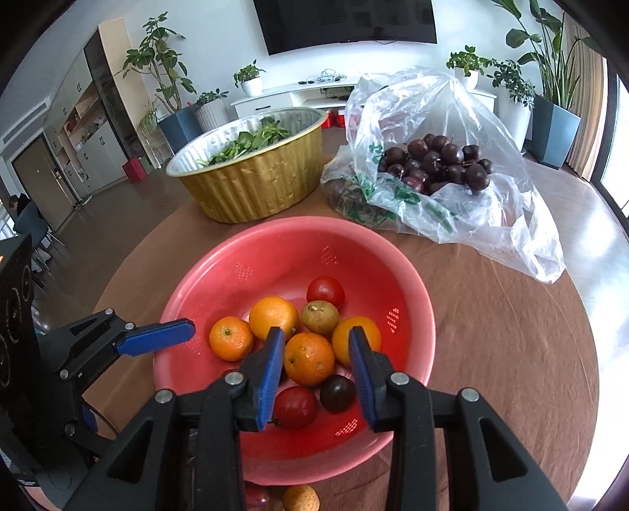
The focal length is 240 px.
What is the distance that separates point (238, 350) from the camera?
0.17m

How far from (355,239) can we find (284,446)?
15.1 centimetres

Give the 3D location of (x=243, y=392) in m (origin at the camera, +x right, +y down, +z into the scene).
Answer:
(-0.025, 0.042, 0.075)

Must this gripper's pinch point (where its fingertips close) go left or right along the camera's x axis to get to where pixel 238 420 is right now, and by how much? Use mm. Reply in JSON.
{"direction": "left", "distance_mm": 26}

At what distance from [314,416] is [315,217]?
15.3 centimetres

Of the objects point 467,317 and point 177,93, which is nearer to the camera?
point 467,317

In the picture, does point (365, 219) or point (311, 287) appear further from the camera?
point (365, 219)

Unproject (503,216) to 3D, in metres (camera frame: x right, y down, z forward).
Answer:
(0.200, -0.060, 0.196)

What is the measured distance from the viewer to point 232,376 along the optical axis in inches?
3.10

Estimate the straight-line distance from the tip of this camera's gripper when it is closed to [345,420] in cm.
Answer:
6.0

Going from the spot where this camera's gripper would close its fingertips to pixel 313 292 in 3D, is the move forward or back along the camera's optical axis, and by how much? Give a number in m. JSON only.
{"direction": "forward", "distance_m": 0.061}

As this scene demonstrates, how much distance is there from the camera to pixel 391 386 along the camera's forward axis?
74mm

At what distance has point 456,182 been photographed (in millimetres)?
227

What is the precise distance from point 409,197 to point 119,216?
101.08 inches

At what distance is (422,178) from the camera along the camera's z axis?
0.24m

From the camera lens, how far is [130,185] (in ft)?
7.33

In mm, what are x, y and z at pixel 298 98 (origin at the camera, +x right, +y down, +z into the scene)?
(-138, -1377, 1537)

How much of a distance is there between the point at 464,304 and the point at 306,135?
0.25 metres

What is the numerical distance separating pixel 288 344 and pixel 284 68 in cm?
219.0

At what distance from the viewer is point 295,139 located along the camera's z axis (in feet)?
0.79

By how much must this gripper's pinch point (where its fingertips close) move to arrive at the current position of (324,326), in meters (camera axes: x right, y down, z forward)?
(0.005, 0.000, 0.035)

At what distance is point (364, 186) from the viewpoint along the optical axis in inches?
8.89

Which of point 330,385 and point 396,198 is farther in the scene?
point 396,198

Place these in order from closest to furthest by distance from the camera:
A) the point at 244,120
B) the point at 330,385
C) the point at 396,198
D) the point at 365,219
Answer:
the point at 330,385
the point at 396,198
the point at 365,219
the point at 244,120

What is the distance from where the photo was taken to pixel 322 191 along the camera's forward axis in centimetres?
32.4

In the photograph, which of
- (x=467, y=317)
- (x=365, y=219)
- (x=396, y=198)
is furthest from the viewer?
(x=365, y=219)

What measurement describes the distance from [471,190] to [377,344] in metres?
0.20
